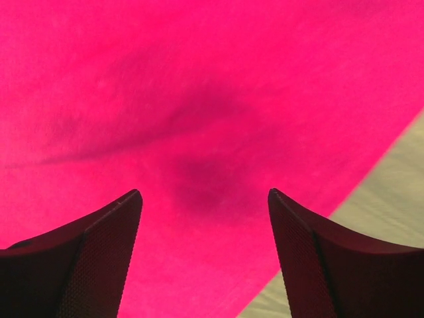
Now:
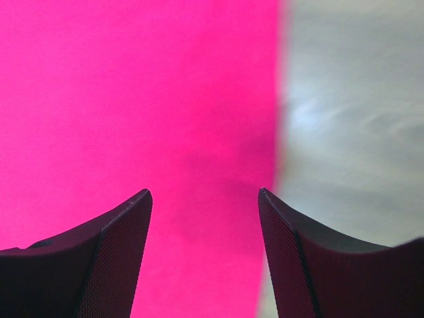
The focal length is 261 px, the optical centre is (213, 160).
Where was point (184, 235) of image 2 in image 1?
[294, 105]
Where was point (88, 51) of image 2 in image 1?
out of view
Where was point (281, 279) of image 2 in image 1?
on the gripper
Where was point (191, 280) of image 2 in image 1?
[277, 169]
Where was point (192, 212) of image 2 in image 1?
[319, 73]
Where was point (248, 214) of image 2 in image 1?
[391, 94]
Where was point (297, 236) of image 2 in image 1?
on the gripper
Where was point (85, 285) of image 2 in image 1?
on the gripper
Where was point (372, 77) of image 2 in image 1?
out of view
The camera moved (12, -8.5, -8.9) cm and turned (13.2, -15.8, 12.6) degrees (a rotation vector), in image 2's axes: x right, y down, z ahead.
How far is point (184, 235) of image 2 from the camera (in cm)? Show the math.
Same point in image 1: (294, 105)
Lens distortion: small
Without the rotation = (294, 105) rotated by (-13.2, 15.8, -12.6) degrees = (369, 136)
Disparity in x = 369 - 184 = 185 px
Pixels from centre = 369 - 213 = 156 px
Depth = (focal length × move right - pixels from centre × move ahead) / disparity = (261 × 12 - 156 × (-8.9)) / 185 = (3132 - (-1388.4)) / 185 = 4520.4 / 185 = 24.4 cm
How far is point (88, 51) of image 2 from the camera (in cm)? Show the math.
Same point in image 1: out of view, so can't triangulate
Depth by eye ≈ 23.8 cm
